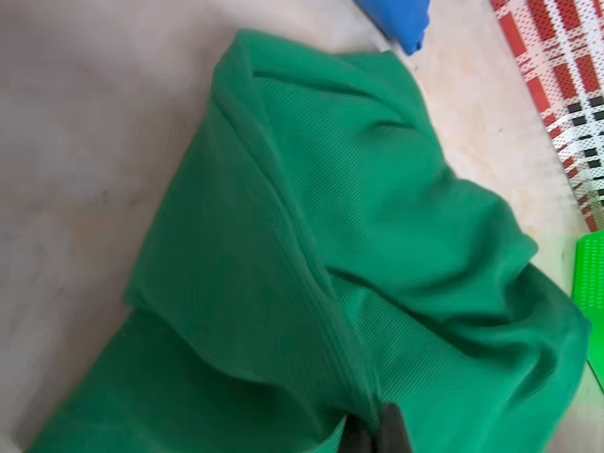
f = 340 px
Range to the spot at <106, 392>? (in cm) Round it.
roughly 14 centimetres
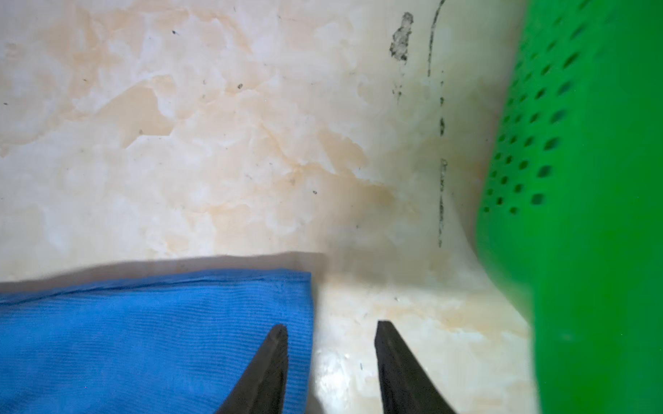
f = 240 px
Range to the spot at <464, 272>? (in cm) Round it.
roughly 12 centimetres
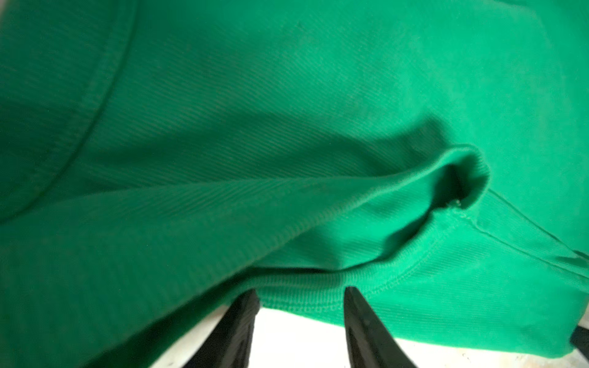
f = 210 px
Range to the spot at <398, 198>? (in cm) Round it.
roughly 11 centimetres
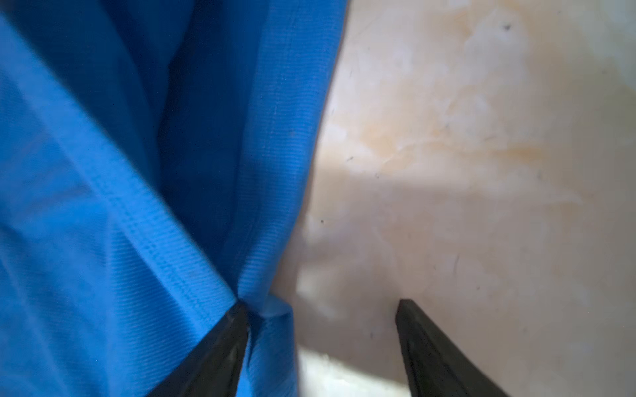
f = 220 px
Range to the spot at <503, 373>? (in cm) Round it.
roughly 9 centimetres
